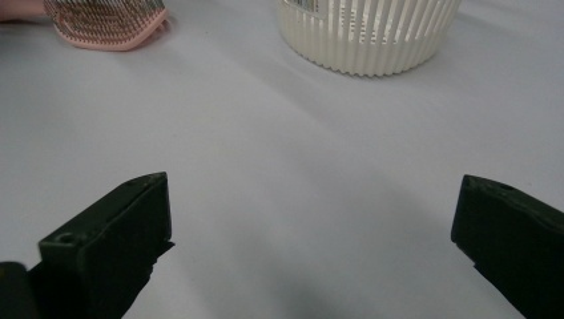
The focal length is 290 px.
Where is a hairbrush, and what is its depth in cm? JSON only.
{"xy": [100, 24], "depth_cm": 28.7}
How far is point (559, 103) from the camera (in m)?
0.198
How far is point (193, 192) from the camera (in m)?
0.178
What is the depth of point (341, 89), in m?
0.223
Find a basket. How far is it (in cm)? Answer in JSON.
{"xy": [369, 37], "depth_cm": 19.9}
